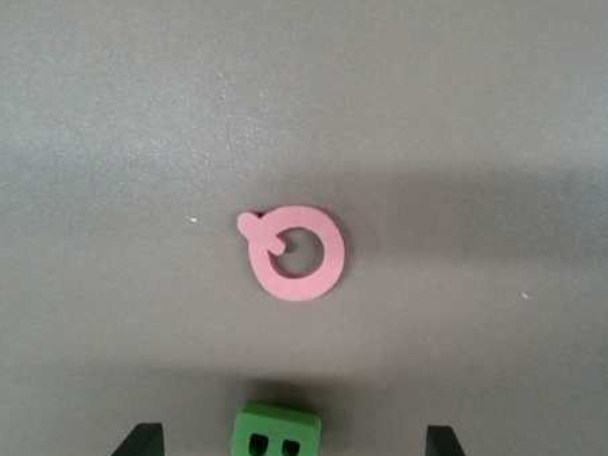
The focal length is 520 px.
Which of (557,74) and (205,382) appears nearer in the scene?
(557,74)

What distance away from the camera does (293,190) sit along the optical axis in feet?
0.599

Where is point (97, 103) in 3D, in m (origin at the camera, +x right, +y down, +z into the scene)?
(-0.071, -0.043, 0.186)

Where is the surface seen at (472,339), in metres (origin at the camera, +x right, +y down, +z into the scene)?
(0.060, 0.040, 0.182)

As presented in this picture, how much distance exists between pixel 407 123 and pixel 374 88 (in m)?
0.016

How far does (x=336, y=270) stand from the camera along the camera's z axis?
6.98 inches

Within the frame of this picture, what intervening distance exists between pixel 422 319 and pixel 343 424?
1.96 inches

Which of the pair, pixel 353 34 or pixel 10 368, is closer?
pixel 353 34

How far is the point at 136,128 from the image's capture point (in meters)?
0.186

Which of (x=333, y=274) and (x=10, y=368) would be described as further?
(x=10, y=368)

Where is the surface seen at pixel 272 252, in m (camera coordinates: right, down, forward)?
(-0.010, 0.009, 0.181)

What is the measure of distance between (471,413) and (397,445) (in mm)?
30

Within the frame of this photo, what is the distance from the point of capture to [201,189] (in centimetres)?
18.6

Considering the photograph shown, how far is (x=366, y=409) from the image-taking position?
0.188 m

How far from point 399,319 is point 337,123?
7.1 cm

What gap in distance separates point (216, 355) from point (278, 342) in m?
0.024

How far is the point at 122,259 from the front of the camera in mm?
191

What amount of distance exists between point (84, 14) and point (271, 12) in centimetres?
6.4

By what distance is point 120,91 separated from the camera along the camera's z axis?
185 mm

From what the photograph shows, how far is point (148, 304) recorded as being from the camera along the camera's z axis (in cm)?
19.2

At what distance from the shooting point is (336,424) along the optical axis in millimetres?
190
